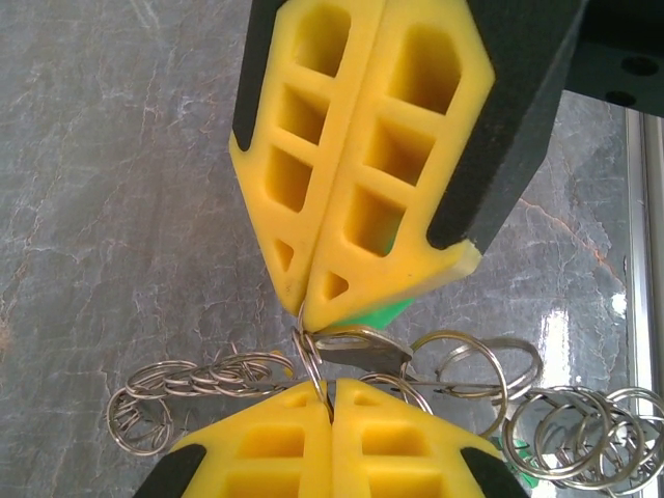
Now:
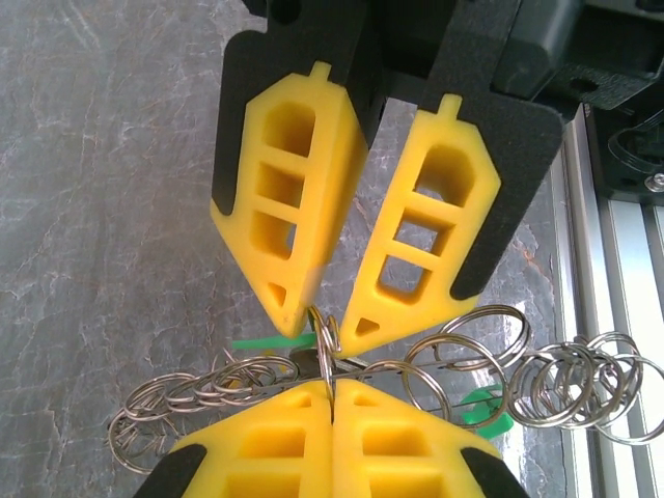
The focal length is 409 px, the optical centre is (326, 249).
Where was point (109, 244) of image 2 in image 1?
[164, 215]
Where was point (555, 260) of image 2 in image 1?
[629, 263]
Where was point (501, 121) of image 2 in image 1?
moved
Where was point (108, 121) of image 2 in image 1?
[168, 95]
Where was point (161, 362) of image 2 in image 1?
[210, 335]
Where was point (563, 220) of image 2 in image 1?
[641, 220]
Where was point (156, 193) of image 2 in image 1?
[212, 168]
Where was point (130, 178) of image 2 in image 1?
[187, 152]
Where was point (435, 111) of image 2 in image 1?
moved
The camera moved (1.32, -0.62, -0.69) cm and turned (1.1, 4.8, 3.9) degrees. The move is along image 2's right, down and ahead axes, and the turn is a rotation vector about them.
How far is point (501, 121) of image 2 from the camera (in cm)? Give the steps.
In image 1: it moved, so can't triangulate
Depth by eye ≈ 7.1 cm
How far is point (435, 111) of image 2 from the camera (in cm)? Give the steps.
In image 1: it moved, so can't triangulate
Depth by eye ≈ 7.4 cm
